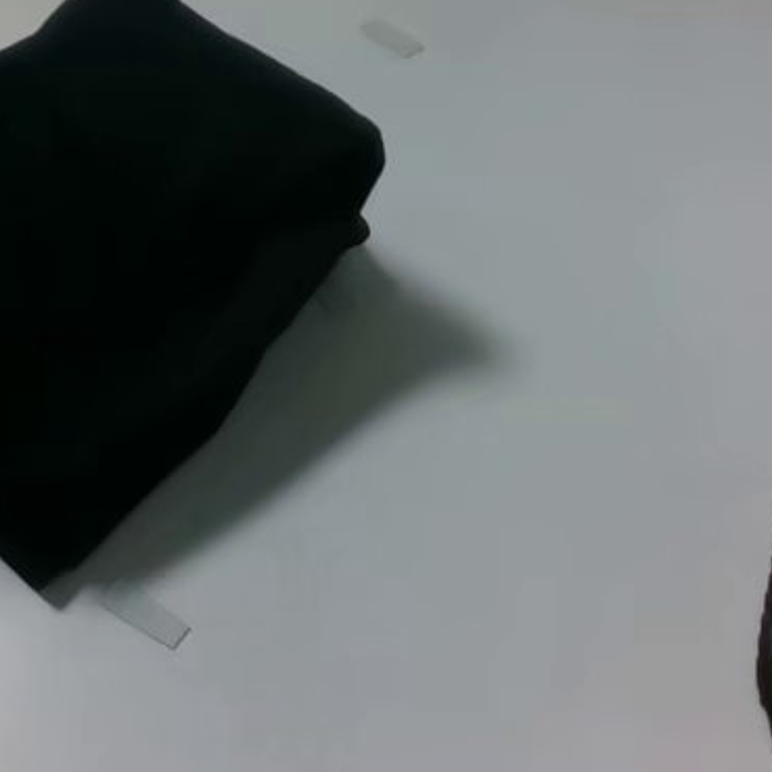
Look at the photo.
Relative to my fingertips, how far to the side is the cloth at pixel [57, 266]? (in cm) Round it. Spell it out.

Left by six centimetres.

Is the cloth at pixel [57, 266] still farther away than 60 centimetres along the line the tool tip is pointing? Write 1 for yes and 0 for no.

0

